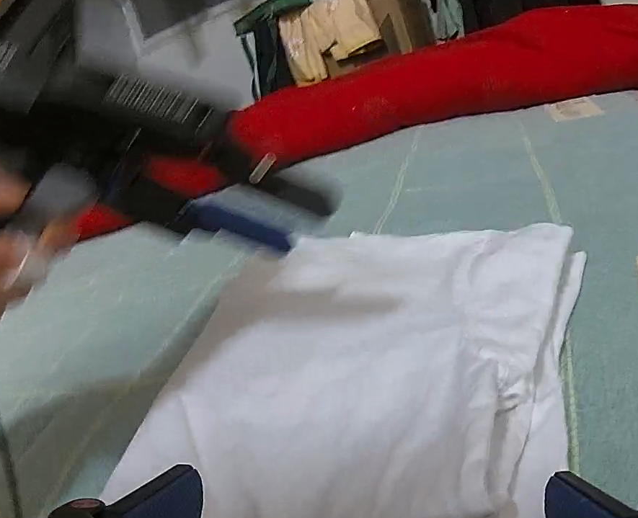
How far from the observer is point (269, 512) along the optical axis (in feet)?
0.739

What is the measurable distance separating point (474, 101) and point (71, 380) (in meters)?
0.712

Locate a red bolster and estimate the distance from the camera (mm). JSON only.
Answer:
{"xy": [466, 69], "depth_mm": 830}

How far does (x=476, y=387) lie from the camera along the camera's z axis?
0.800ft

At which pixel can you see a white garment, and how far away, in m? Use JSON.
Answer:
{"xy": [380, 387], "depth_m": 0.270}

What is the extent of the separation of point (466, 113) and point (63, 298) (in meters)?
0.689

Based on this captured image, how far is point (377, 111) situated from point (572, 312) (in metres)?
0.653

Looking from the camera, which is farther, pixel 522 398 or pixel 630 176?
pixel 630 176

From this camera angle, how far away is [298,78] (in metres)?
2.021

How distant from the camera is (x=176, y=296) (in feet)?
1.729

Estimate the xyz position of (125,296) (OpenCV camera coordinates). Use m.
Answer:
(-0.227, 0.038, 0.600)

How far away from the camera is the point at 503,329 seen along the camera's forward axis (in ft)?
0.897

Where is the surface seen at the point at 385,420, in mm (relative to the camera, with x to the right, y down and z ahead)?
(31, 77, 248)

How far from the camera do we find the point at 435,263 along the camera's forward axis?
0.365m

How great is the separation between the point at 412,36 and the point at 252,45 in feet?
2.153

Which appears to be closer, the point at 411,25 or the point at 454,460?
the point at 454,460

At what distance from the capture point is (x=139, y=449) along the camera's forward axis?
0.296m

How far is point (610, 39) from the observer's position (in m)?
0.739

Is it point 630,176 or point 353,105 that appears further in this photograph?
point 353,105
